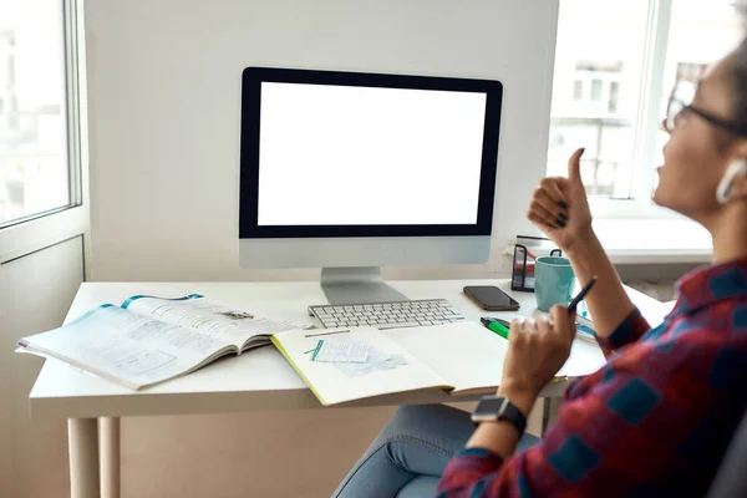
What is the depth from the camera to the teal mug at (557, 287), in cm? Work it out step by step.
Opposite edges: (548, 256), (548, 312)
Real size across the view ≈ 11.8 cm
Apparent size = 312 - 256 = 56 px
Focal length ≈ 710 px
Depth = focal length · real size / apparent size = 710 · 11.8 / 56 = 149.6 cm
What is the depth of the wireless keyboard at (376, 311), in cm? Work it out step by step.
Opposite edges: (312, 318), (456, 310)
Real size across the view ≈ 28.3 cm
Apparent size = √((456 - 312)² + (318 - 310)²) = 144 px
Depth = focal length · real size / apparent size = 710 · 28.3 / 144 = 139.5 cm
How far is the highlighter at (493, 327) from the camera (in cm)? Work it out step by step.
Opposite edges: (480, 317), (509, 332)
Real size across the view ≈ 6.1 cm
Apparent size = √((509 - 480)² + (332 - 317)²) = 33 px
Depth = focal length · real size / apparent size = 710 · 6.1 / 33 = 131.2 cm
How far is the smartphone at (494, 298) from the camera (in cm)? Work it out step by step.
Opposite edges: (463, 288), (519, 307)
Real size across the view ≈ 13.0 cm
Apparent size = √((519 - 463)² + (307 - 288)²) = 59 px
Depth = focal length · real size / apparent size = 710 · 13.0 / 59 = 156.4 cm
